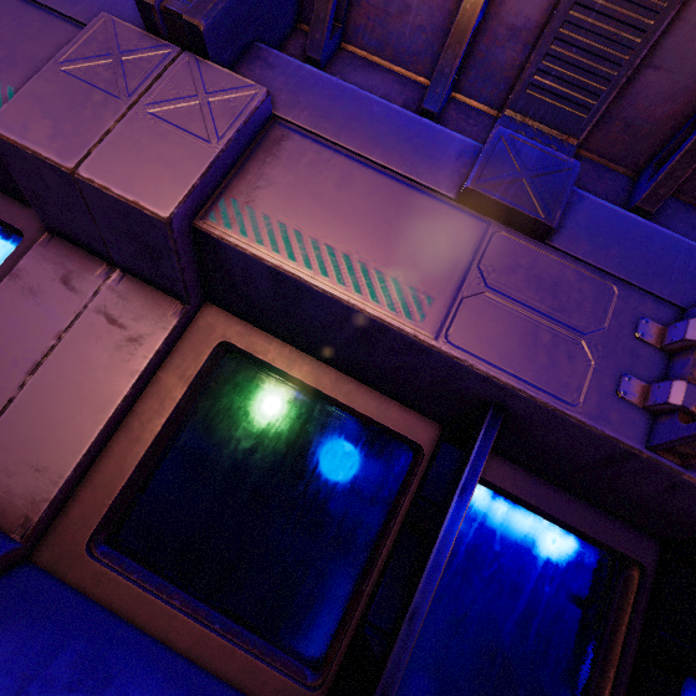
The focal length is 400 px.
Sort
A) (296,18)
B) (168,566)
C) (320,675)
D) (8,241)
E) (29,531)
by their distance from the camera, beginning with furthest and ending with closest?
(8,241), (296,18), (168,566), (320,675), (29,531)

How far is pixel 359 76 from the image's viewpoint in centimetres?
210

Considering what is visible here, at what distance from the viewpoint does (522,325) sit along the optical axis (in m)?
1.62

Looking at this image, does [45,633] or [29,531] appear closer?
[45,633]

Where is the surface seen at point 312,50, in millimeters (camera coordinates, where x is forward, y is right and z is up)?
(1996, -183, 1530)

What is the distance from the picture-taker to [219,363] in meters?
2.20

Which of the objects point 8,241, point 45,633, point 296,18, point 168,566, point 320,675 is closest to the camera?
point 45,633

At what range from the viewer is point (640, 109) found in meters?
1.85

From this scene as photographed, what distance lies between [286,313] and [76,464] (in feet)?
3.71

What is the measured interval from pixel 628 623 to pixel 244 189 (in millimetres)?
2639

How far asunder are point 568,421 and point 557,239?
0.78m

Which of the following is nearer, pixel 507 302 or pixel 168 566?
pixel 507 302

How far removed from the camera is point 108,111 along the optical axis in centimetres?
159

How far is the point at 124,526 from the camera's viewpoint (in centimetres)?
196

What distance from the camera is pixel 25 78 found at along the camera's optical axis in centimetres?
177

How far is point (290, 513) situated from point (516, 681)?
1.30 m

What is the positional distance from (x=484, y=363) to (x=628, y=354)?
600 millimetres

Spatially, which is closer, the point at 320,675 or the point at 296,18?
the point at 320,675

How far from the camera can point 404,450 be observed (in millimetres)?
2156

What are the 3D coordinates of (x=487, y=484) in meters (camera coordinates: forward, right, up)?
(2.05, 0.71, -0.69)

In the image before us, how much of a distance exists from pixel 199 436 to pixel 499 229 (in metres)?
1.78

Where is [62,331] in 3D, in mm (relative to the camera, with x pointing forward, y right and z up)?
(1889, -1373, 84)

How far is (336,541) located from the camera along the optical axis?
2.01 meters
